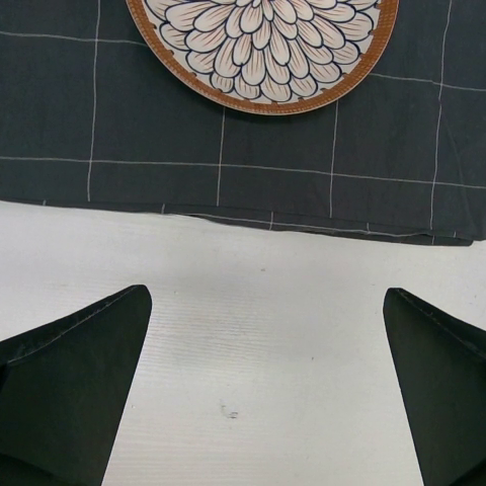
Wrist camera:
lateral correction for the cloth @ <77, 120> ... 6 inches left
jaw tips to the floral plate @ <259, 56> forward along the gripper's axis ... 9 inches
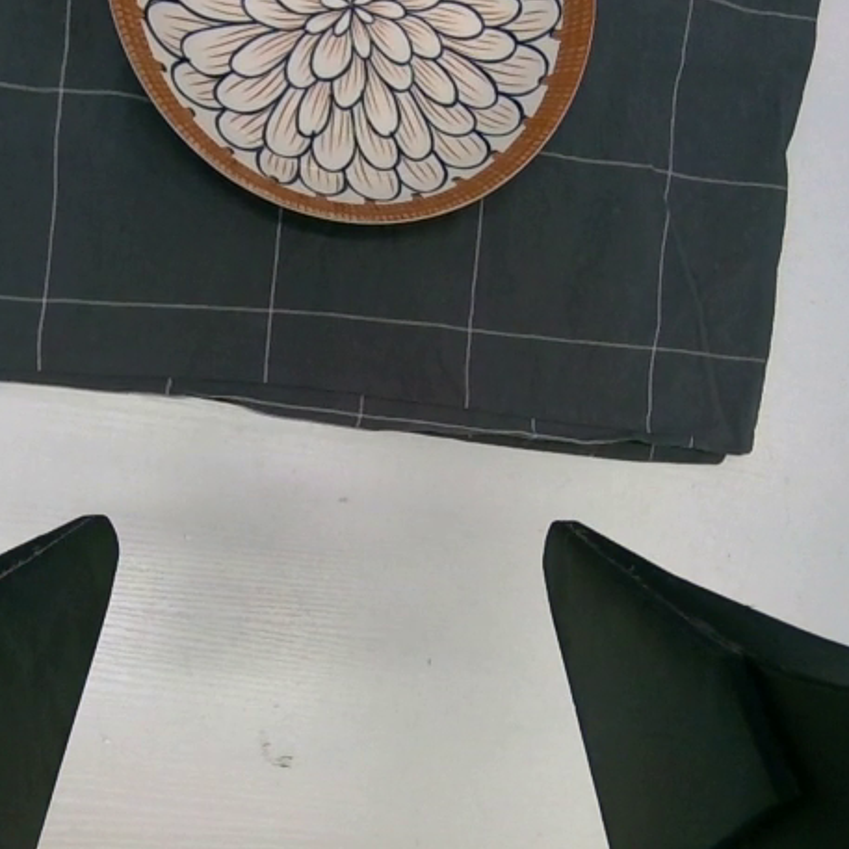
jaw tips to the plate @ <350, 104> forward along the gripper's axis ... 10 inches
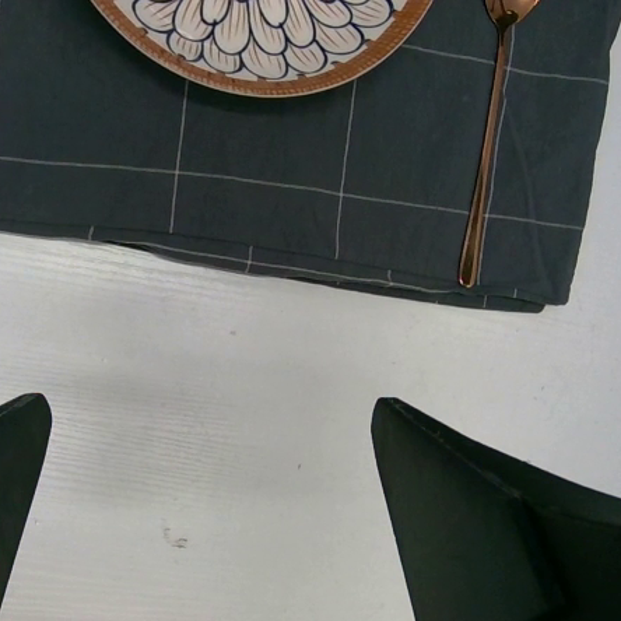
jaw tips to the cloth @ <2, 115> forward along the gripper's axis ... 7 inches
